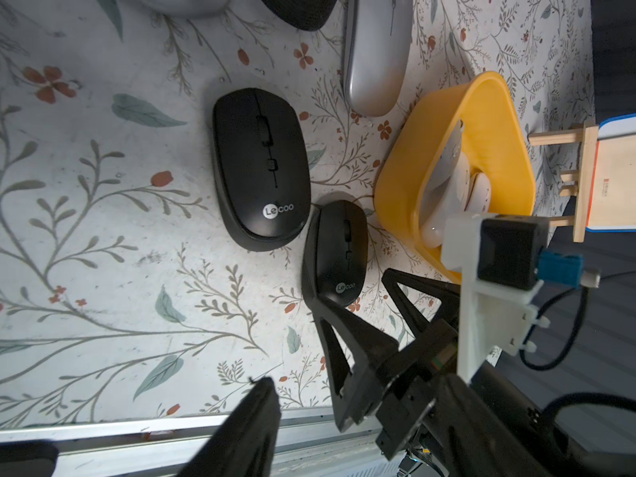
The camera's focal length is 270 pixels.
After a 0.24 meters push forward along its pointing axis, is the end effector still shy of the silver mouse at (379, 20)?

Nope

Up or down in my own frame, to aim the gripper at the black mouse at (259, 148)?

Up

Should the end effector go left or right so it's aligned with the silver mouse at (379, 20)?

Right

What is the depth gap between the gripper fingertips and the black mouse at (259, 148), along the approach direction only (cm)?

10.3 centimeters

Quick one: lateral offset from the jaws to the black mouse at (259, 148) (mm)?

Left by 57 millimeters

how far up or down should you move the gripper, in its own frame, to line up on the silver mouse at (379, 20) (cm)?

Up by 13.1 centimeters

